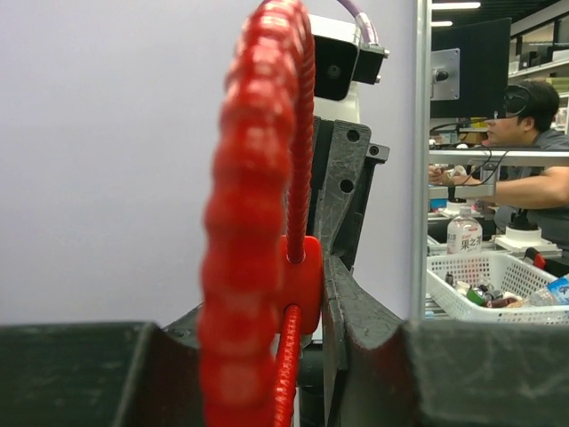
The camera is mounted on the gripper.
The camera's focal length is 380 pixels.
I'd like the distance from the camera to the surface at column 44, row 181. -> 86 cm.
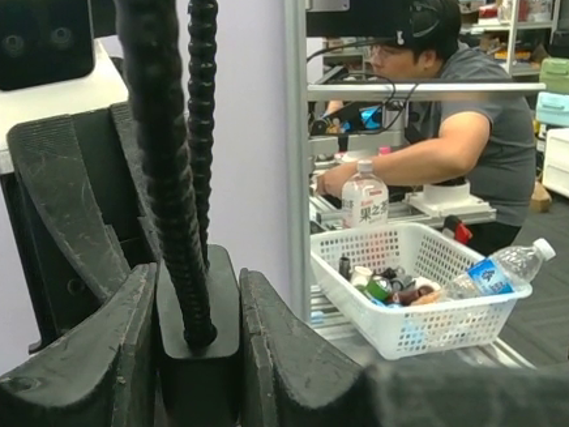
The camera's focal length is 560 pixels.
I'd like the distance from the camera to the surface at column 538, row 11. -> 490 cm.
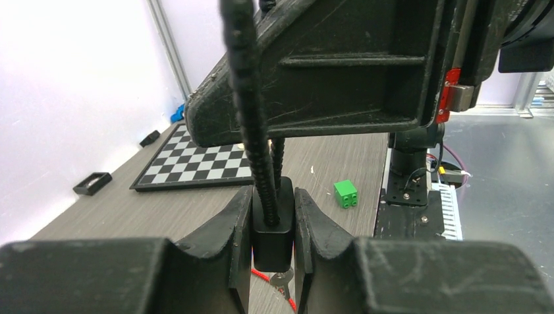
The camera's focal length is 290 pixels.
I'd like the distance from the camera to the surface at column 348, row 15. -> 9 cm.
